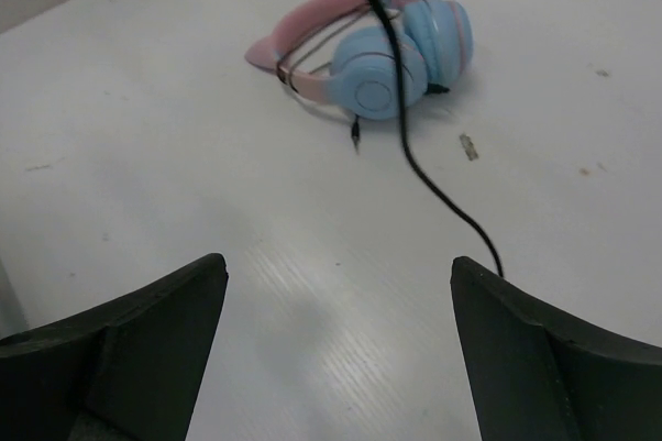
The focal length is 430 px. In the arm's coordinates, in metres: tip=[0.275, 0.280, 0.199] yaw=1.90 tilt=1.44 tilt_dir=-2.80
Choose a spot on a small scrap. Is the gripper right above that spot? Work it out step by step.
Small scrap: at (467, 145)
Where the gripper would land: (370, 377)
Offset right in the picture: about 0.094 m
Offset up in the picture: about 0.200 m
Picture right, in the arm's axes = (cos(yaw), sin(yaw)) = (cos(1.90), sin(1.90)) = (-0.323, 0.946)
Picture up, in the arm's axes = (-sin(yaw), cos(yaw)) = (-0.946, -0.323)
Move = offset right * picture right + offset up * picture up = 0.094 * (-0.323, 0.946) + 0.200 * (-0.946, -0.323) = (-0.220, 0.024) m
Target = tip + move = (0.275, 0.280) + (-0.220, 0.024) = (0.055, 0.304) m
Distance to move = sqrt((-0.220)^2 + 0.024^2) = 0.221 m
Lined up (within 0.02 m)? 0.221 >= 0.02, so no
